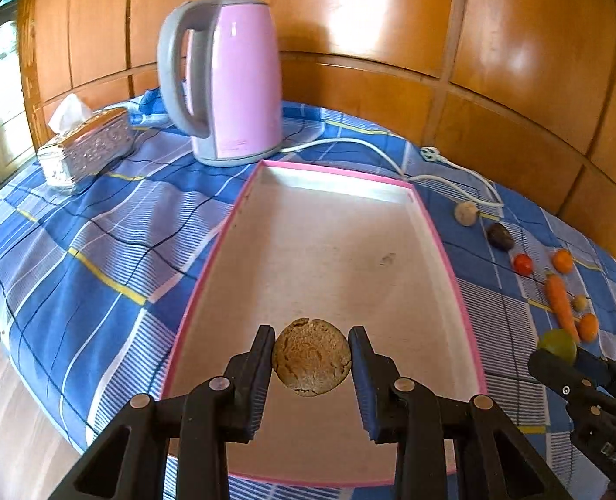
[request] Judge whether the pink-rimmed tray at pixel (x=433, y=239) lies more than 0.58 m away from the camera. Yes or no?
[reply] No.
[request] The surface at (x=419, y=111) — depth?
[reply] From the lens, the surface at (x=419, y=111) is about 43.0 cm away.
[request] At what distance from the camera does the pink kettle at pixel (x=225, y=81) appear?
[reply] Relative to the camera, the pink kettle at pixel (x=225, y=81) sits at a depth of 27.2 cm.
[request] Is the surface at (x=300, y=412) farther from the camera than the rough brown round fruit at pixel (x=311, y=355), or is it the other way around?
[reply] Out of the surface at (x=300, y=412) and the rough brown round fruit at pixel (x=311, y=355), the one further from the camera is the surface at (x=300, y=412).
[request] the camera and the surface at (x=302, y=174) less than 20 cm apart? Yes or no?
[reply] No.
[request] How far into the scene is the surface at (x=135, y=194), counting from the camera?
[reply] The distance from the camera to the surface at (x=135, y=194) is 30.1 cm.
